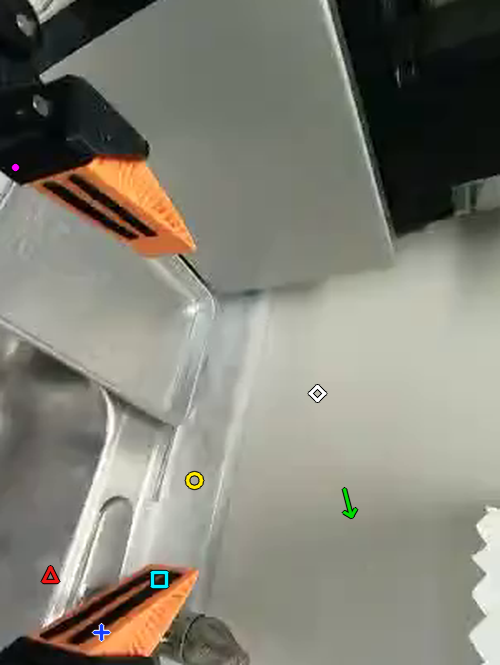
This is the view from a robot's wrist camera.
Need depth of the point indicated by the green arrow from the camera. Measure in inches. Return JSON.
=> {"result_in": 17.5}
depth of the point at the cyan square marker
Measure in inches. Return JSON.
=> {"result_in": 6.0}
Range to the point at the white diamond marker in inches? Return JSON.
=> {"result_in": 22.2}
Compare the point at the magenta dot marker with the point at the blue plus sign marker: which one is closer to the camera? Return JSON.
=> {"result": "point at the blue plus sign marker"}
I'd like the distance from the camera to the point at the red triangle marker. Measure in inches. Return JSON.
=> {"result_in": 16.4}
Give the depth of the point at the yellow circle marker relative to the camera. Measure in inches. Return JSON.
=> {"result_in": 21.7}
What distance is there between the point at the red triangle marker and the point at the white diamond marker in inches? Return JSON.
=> {"result_in": 15.9}
